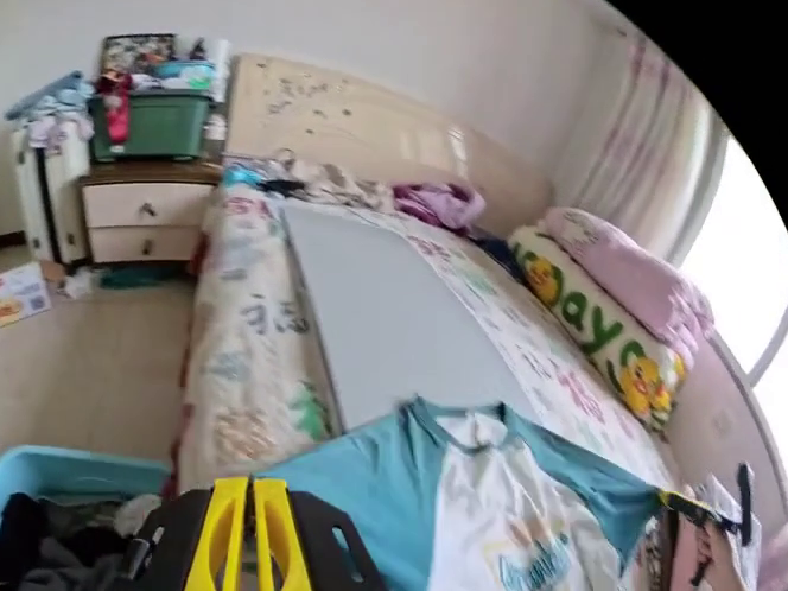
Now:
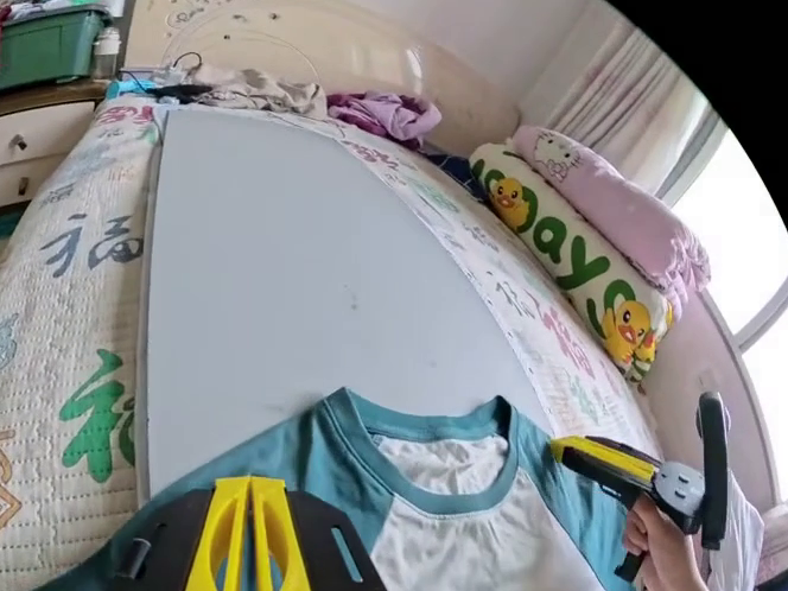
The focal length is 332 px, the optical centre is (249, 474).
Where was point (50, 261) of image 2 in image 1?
[251, 323]
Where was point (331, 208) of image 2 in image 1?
[409, 305]
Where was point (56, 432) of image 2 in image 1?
[288, 416]
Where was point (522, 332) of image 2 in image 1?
[540, 389]
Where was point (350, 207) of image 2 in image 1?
[421, 303]
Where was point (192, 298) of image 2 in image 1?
[348, 360]
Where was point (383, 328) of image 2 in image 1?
[444, 384]
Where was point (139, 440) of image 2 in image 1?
[336, 423]
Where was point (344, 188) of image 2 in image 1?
[415, 287]
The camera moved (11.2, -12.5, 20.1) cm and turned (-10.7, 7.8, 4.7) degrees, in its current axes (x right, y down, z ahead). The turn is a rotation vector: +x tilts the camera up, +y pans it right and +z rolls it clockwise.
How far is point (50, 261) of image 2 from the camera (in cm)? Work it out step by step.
Same point in image 1: (251, 323)
Lens distortion: too large to triangulate
Estimated depth ≈ 25.9 cm
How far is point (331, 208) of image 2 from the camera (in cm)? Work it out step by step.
Same point in image 1: (409, 305)
Lens distortion: too large to triangulate
Estimated depth ≈ 37.1 cm
